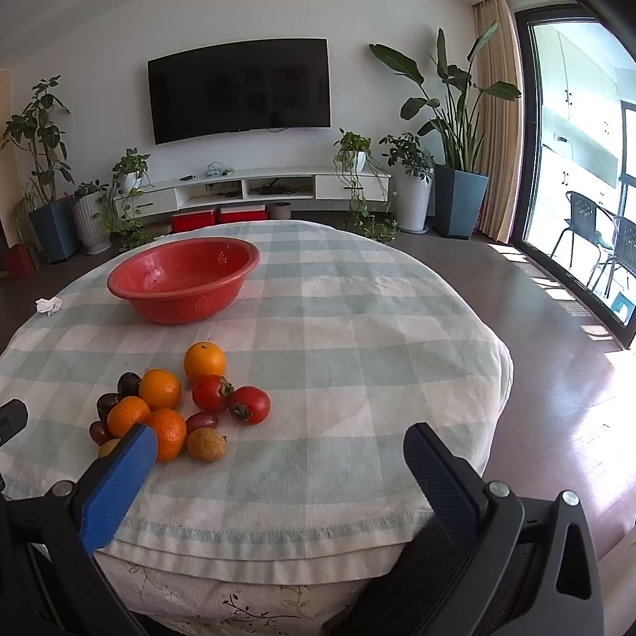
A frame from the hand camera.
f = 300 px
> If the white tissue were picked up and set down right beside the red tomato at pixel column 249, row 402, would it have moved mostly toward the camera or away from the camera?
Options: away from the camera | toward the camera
toward the camera
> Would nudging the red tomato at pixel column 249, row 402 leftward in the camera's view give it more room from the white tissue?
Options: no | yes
no
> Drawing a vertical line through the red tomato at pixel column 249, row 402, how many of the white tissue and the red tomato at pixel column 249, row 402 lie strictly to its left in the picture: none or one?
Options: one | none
one
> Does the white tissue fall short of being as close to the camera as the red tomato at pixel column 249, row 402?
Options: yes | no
yes
